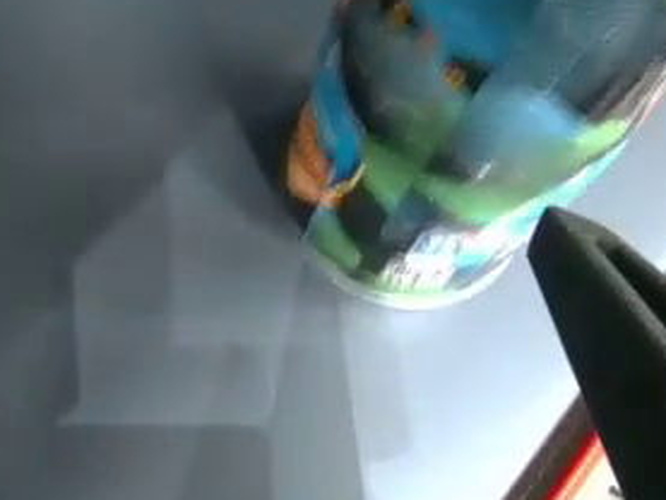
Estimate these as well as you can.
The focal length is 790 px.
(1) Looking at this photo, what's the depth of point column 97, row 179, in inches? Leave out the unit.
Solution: 7.4
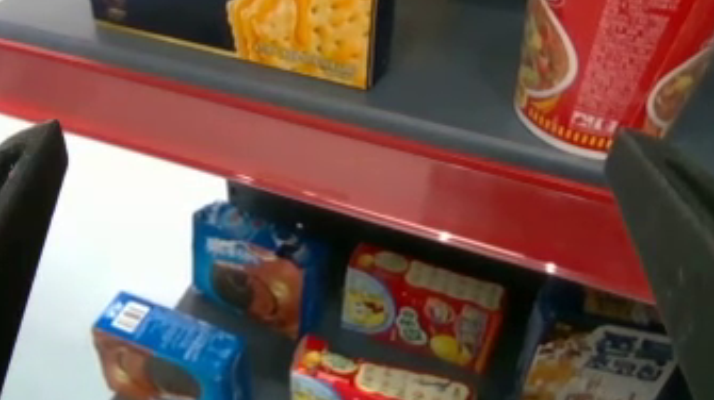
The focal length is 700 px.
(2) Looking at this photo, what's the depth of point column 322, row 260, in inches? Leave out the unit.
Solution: 25.1
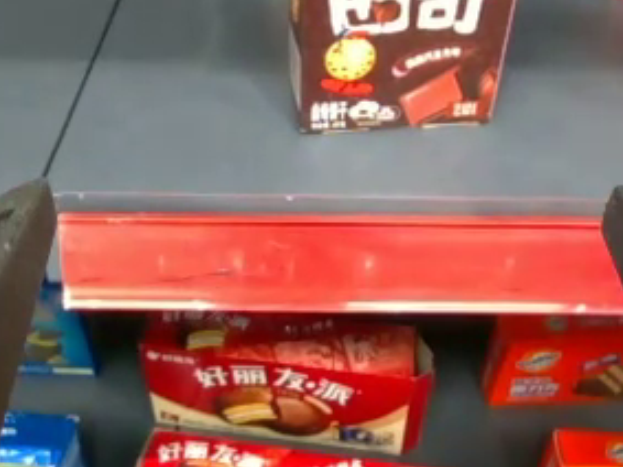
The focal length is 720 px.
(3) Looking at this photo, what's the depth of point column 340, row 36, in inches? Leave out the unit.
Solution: 11.5
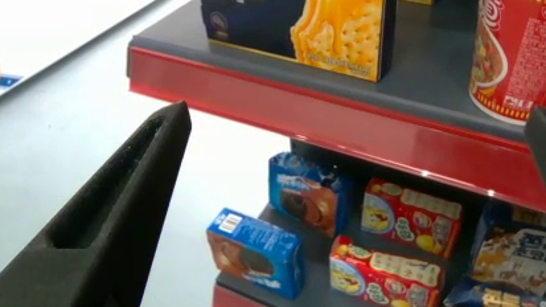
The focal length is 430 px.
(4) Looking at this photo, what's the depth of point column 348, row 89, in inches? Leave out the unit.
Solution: 11.3
